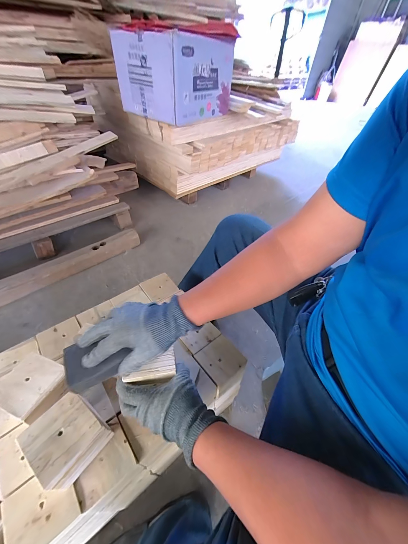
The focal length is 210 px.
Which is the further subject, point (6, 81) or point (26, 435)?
point (6, 81)

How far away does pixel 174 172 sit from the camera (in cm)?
128.4

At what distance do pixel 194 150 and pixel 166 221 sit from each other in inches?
17.40

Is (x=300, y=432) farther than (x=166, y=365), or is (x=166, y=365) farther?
(x=166, y=365)

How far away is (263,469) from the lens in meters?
0.231

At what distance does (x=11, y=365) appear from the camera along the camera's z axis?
47.6 cm

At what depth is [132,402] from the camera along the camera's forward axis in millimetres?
348

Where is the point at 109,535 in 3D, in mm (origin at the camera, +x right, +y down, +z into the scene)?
(-220, 613, 496)

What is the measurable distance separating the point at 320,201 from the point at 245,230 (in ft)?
0.881

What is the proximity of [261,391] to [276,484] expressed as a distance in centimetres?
56.0

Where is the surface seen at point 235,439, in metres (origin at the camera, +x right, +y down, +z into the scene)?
(0.041, 0.216, 0.276)

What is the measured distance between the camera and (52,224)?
1.067m

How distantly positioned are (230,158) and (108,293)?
1104 millimetres

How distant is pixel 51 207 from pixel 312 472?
3.927 feet

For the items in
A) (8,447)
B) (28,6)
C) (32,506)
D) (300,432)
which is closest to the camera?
(300,432)

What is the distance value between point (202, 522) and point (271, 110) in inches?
71.81

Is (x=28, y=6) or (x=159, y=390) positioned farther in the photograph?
(x=28, y=6)

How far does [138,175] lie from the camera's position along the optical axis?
1.435 m

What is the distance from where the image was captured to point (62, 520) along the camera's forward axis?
0.317 meters

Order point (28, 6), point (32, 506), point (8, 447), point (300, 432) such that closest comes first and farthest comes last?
point (300, 432), point (32, 506), point (8, 447), point (28, 6)

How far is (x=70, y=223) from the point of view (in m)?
1.110

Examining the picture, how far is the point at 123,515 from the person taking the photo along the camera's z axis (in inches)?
20.49

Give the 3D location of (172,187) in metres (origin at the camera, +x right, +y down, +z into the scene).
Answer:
(-0.200, -0.540, 1.362)
